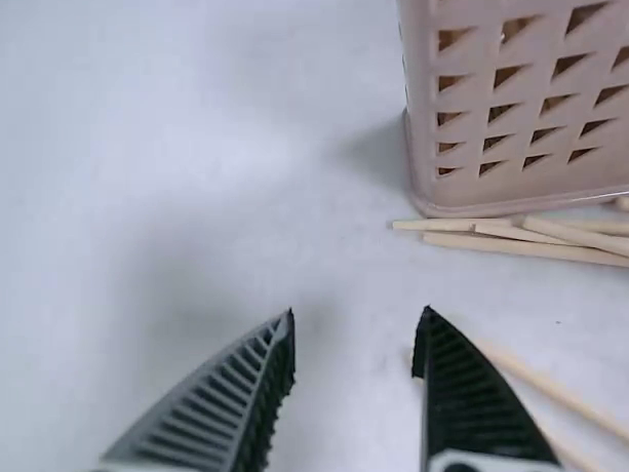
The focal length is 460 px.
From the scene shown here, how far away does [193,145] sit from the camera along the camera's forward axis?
10.01 inches

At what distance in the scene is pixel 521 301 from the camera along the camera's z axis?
0.582 feet

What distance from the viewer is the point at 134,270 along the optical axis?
8.93 inches

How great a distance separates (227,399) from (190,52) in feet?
0.83

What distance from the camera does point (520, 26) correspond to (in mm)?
115

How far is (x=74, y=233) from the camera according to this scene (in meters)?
0.25

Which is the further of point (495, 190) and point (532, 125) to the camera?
point (495, 190)

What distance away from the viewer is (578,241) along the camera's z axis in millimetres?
178

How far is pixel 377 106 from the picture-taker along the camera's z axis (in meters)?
0.24

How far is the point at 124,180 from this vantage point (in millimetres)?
255

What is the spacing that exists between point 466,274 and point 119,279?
6.34 inches

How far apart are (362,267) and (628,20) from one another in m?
0.12

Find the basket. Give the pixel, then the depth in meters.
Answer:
(525,106), 0.138 meters

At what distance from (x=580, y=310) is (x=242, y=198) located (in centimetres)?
15.4

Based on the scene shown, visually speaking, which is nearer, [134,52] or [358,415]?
[358,415]

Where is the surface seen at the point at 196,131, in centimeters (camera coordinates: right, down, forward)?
(-6.5, -5.8, 25.8)

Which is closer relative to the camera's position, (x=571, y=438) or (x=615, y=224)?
(x=571, y=438)

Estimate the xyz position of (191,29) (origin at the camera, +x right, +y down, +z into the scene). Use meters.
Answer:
(-0.079, -0.132, 0.299)
